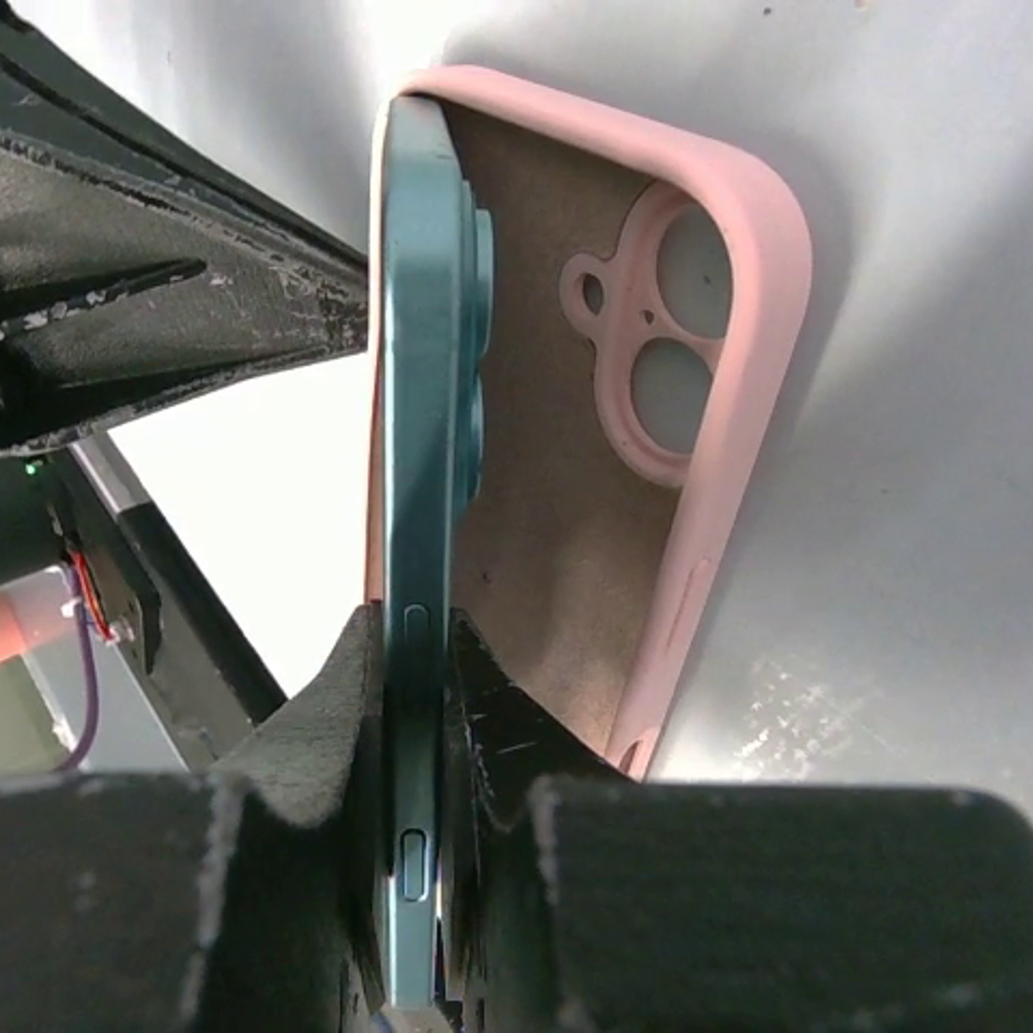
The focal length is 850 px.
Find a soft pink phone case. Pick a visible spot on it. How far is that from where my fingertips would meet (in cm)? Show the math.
Where the fingertips would meet: at (418, 617), depth ≈ 14.9 cm
Soft pink phone case: at (595, 532), depth ≈ 14.1 cm
Ahead = object depth - fingertip depth = 14.1 - 14.9 = -0.8 cm
Right of the fingertips ≈ 3.0 cm
Down from the fingertips ≈ -1.5 cm
Distance = √(ahead² + right² + down²) = √((-0.8)² + 3.0² + (-1.5)²) = 3.4 cm
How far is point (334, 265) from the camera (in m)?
0.149
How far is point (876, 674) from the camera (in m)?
0.109
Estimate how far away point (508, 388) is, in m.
0.146
